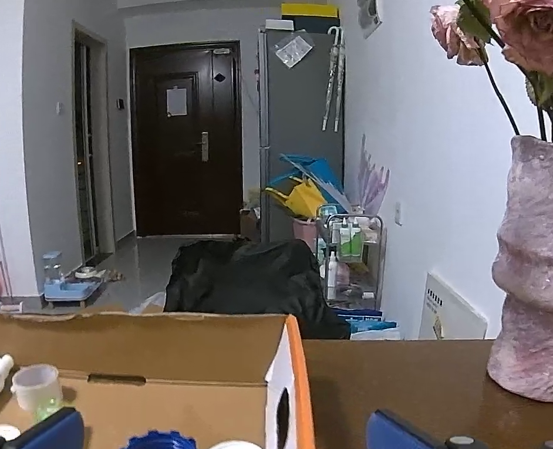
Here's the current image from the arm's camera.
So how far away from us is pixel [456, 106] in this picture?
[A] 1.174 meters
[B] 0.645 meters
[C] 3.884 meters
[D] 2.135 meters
[A]
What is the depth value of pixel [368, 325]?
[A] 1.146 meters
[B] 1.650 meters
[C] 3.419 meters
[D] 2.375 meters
[B]
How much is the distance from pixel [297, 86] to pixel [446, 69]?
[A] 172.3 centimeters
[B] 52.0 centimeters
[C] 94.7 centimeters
[A]
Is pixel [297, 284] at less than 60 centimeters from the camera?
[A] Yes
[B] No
[B]
